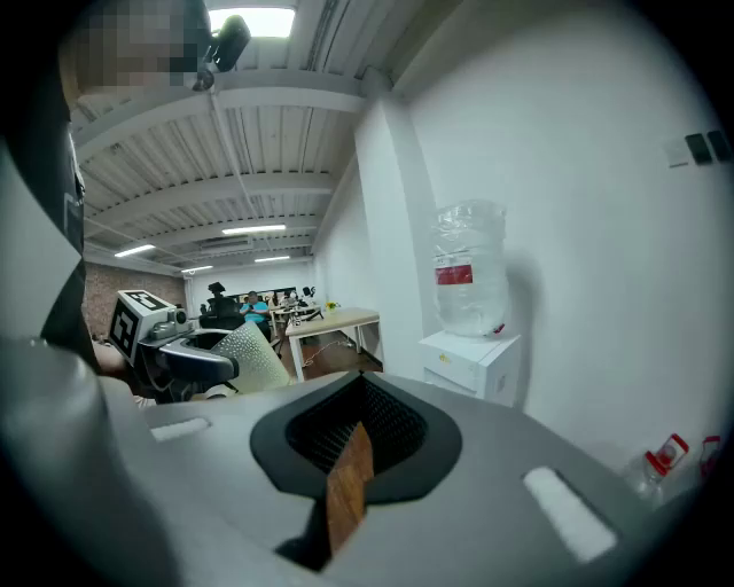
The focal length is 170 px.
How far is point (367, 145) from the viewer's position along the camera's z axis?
1.168 meters

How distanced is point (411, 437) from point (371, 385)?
0.035 m

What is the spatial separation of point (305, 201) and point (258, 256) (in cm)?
217.6

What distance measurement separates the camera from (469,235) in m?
0.492

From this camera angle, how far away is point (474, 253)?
0.496m

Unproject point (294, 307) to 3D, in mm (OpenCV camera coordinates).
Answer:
(-1499, 358, 3363)

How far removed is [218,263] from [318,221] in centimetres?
297.6

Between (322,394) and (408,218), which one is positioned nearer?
(322,394)

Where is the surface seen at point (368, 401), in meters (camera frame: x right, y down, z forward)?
(0.001, 0.065, 0.091)

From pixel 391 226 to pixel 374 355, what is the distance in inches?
68.32

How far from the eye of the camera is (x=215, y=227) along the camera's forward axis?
2880 mm

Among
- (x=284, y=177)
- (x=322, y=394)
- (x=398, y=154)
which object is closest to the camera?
(x=322, y=394)

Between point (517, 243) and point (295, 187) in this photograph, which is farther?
point (295, 187)

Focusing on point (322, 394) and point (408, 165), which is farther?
point (408, 165)

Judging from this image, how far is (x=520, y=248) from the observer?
0.605 m

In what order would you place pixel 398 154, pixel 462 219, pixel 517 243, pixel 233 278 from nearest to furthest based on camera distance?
pixel 462 219, pixel 517 243, pixel 398 154, pixel 233 278

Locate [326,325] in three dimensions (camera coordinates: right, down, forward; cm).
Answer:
(-40.1, 33.6, 163.2)

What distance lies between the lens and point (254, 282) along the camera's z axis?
4169 millimetres

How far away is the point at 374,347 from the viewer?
2.189m

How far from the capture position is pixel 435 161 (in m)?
0.889

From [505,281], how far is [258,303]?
3.750 meters

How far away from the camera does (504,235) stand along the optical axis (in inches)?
18.99

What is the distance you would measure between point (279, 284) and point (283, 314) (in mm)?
1459
